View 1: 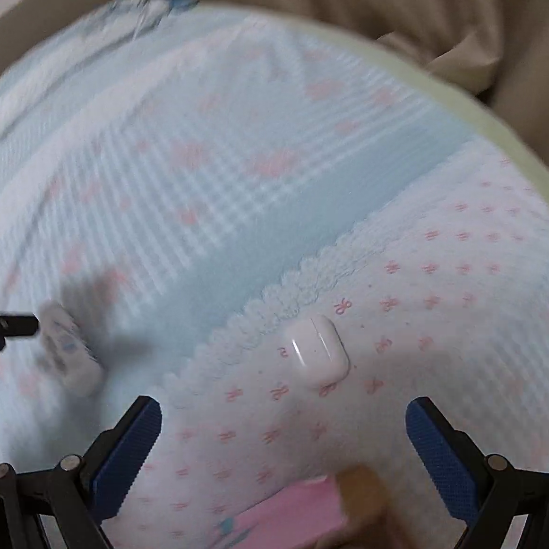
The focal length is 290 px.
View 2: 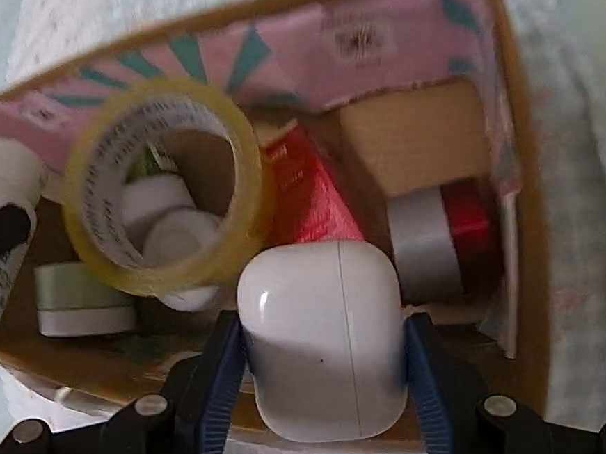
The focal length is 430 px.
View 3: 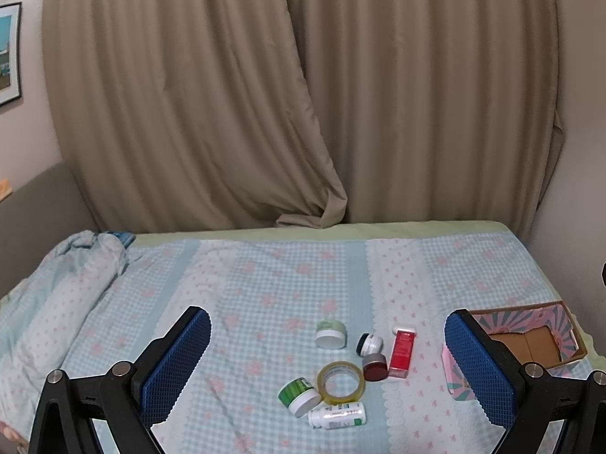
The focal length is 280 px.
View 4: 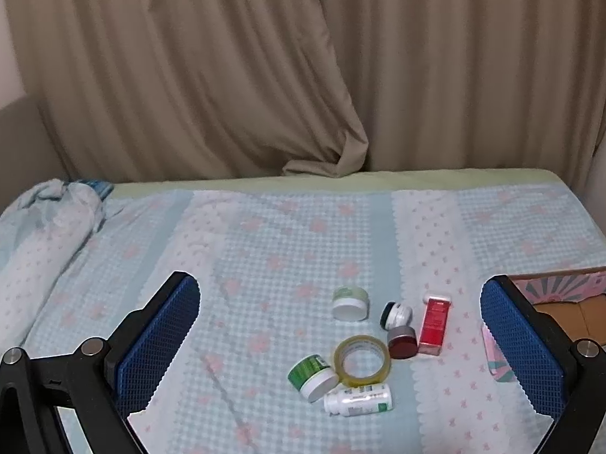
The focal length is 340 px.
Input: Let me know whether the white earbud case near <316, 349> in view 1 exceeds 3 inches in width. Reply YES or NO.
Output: NO
